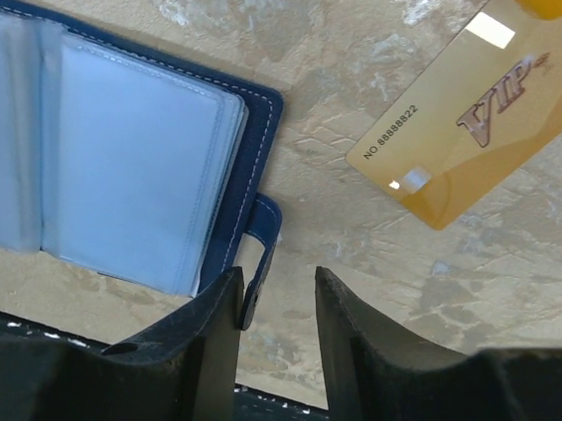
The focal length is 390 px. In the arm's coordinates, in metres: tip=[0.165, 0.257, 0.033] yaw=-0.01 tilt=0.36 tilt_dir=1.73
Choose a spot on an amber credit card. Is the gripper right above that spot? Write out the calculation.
Amber credit card: at (508, 84)
Spot straight below the gripper: (282, 242)
Error right in the image ~ 0.077 m
Error up in the image ~ 0.067 m
Image right, in the arm's axes = (cos(yaw), sin(yaw)) = (cos(-0.01), sin(-0.01)) = (1.000, -0.010)
Image up, in the arm's axes = (-sin(yaw), cos(yaw)) = (0.010, 1.000)
Move = error right * image right + error up * image up = 0.077 * (1.000, -0.010) + 0.067 * (0.010, 1.000) = (0.078, 0.066) m
Goal = tip + move = (0.165, 0.257) + (0.078, 0.066) = (0.243, 0.323) m
Distance to move = sqrt(0.078**2 + 0.066**2) = 0.102 m
Lined up (within 0.02 m)? 0.102 >= 0.02, so no
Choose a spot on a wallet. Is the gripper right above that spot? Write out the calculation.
Wallet: at (111, 154)
Spot straight below the gripper: (282, 242)
Error right in the image ~ -0.060 m
Error up in the image ~ 0.044 m
Image right, in the arm's axes = (cos(yaw), sin(yaw)) = (cos(-0.01), sin(-0.01)) = (1.000, -0.010)
Image up, in the arm's axes = (-sin(yaw), cos(yaw)) = (0.010, 1.000)
Move = error right * image right + error up * image up = -0.060 * (1.000, -0.010) + 0.044 * (0.010, 1.000) = (-0.060, 0.045) m
Goal = tip + move = (0.165, 0.257) + (-0.060, 0.045) = (0.105, 0.302) m
Distance to move = sqrt((-0.060)**2 + 0.045**2) = 0.075 m
Lined up (within 0.02 m)? 0.075 >= 0.02, so no
